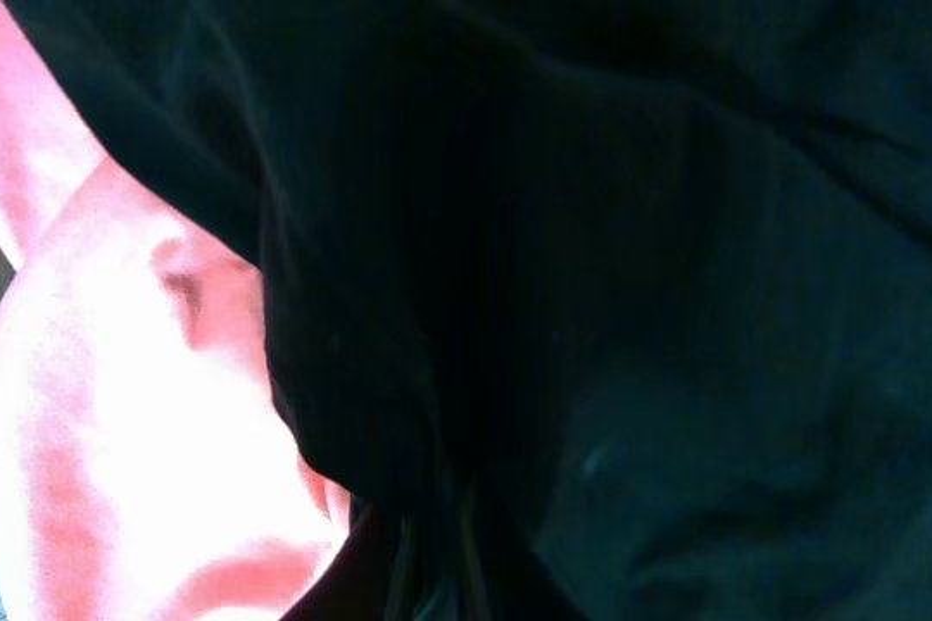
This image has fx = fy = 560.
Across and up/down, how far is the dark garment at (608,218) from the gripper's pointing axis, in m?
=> right: 0.040 meters, up: 0.036 meters
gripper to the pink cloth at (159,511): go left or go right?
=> left
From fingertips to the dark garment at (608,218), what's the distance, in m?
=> 0.077 meters
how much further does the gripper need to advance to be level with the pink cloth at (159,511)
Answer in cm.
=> 2.0 centimeters
